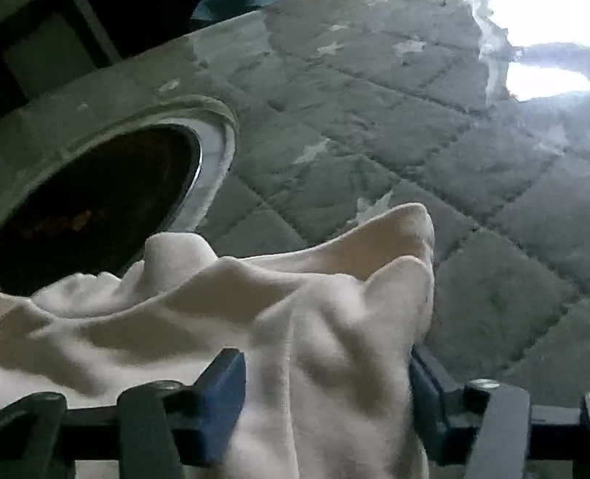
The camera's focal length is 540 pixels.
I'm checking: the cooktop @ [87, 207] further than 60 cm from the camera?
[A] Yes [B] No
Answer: B
